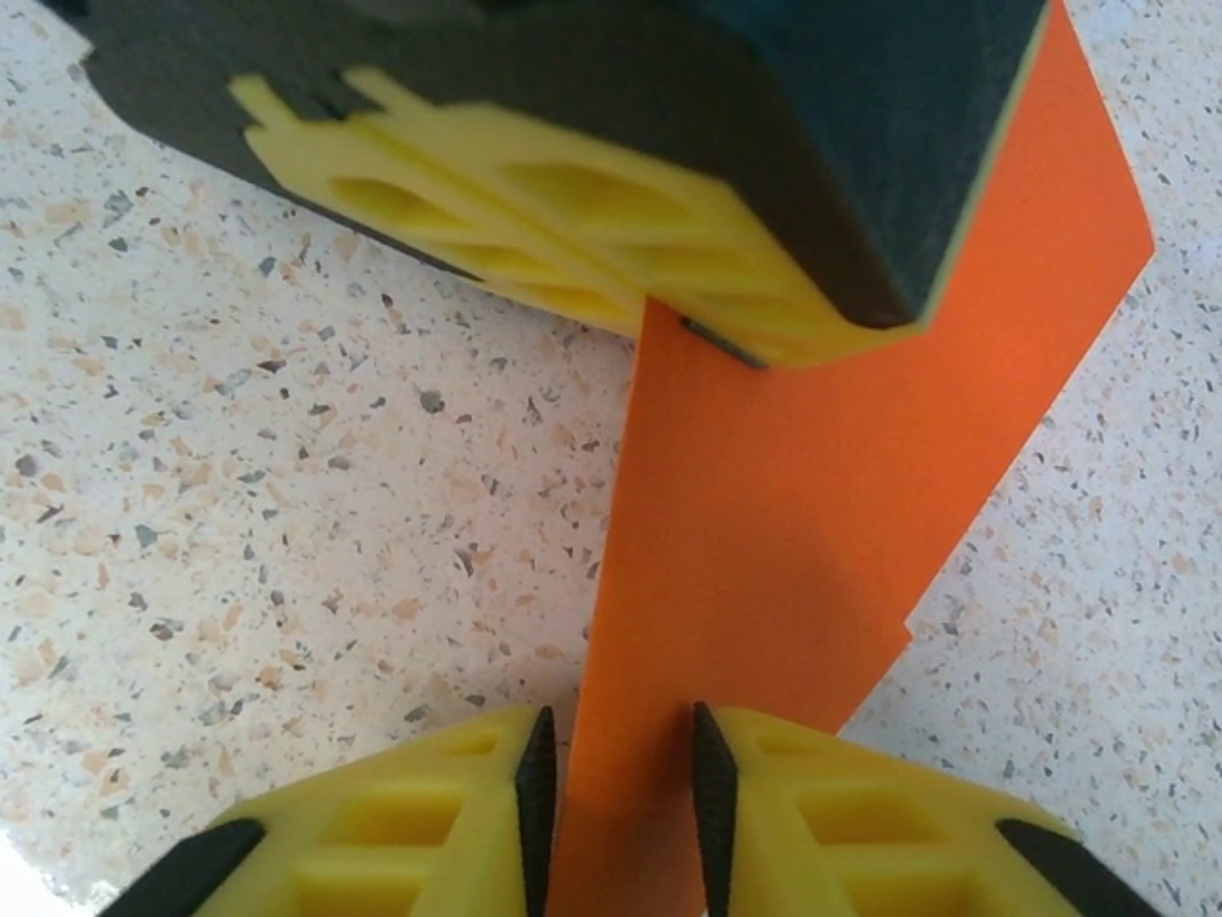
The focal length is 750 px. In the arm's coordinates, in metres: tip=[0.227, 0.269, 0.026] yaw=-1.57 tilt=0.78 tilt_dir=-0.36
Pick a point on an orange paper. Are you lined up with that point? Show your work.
Orange paper: pixel (791, 511)
Spot straight below the gripper: (624, 744)
Offset right in the picture ≈ 0.024 m
Offset up in the picture ≈ 0.030 m
Picture right, in the arm's axes = (cos(yaw), sin(yaw)) = (cos(-1.57), sin(-1.57)) = (0.001, -1.000)
Picture up, in the arm's axes = (-sin(yaw), cos(yaw)) = (1.000, 0.001)
Move = offset right · picture right + offset up · picture up = 0.024 · (0.001, -1.000) + 0.030 · (1.000, 0.001) = (0.030, -0.024) m
Target = tip + move = (0.227, 0.269) + (0.030, -0.024) = (0.257, 0.245) m
Distance to move = √(0.030² + (-0.024)²) = 0.038 m
Lined up (within 0.02 m)? 0.038 ≥ 0.02, so no
